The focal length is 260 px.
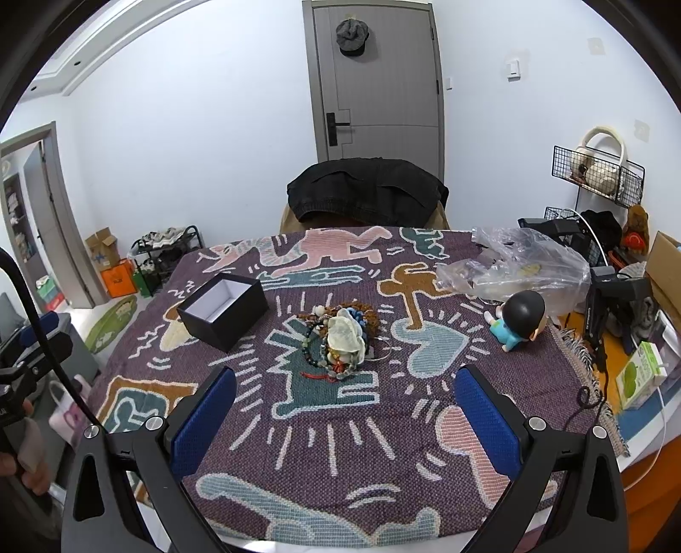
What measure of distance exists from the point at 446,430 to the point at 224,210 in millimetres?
1999

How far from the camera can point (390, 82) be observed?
130.1 cm

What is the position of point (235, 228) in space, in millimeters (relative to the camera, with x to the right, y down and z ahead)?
(-851, -500, 1872)

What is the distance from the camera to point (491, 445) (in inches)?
2.77

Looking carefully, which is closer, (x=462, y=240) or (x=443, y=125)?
(x=462, y=240)

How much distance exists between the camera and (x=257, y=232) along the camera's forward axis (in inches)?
75.20

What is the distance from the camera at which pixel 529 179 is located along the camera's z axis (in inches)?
31.21

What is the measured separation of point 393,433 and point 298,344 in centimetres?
18.6

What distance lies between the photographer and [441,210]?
754mm

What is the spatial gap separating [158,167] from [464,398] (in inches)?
90.25

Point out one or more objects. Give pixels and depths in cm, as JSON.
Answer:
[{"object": "patterned blanket", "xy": [297, 446], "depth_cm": 24.2}]

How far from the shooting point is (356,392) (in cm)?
29.7

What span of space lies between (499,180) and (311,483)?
1335mm

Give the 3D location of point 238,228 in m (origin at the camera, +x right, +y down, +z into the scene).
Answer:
(-0.826, -0.499, 1.874)

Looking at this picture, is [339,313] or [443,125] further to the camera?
[443,125]

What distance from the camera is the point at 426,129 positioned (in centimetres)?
150.5

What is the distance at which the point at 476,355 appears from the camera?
32.0 centimetres
